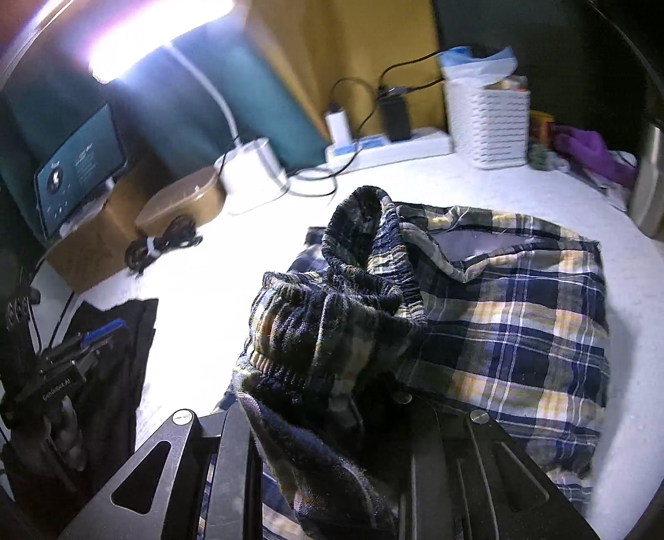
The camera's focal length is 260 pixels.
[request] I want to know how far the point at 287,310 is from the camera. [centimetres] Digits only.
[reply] 7.3
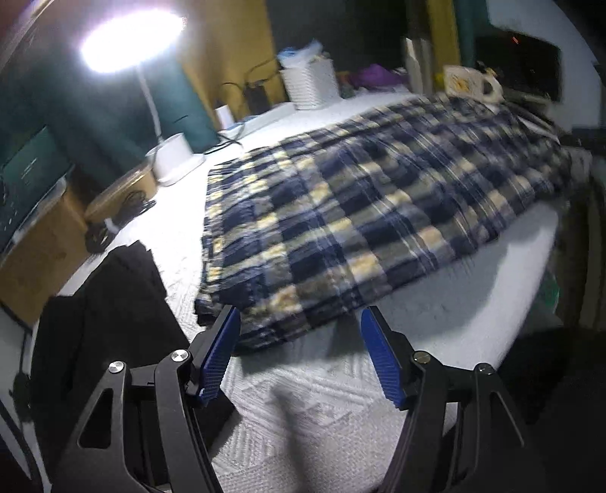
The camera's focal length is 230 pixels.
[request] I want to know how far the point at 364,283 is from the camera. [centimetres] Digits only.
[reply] 11.1
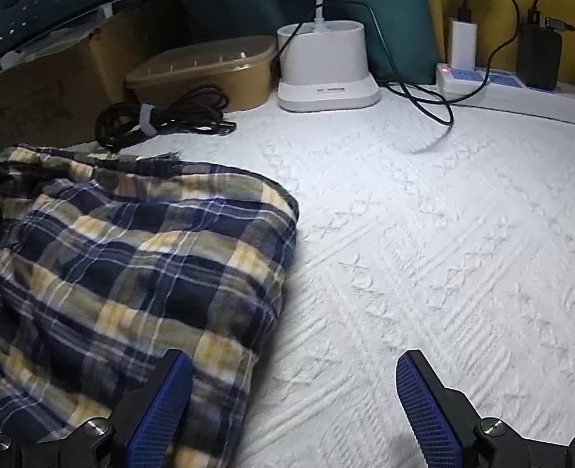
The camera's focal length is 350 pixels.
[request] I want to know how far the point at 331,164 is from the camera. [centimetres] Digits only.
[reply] 25.7
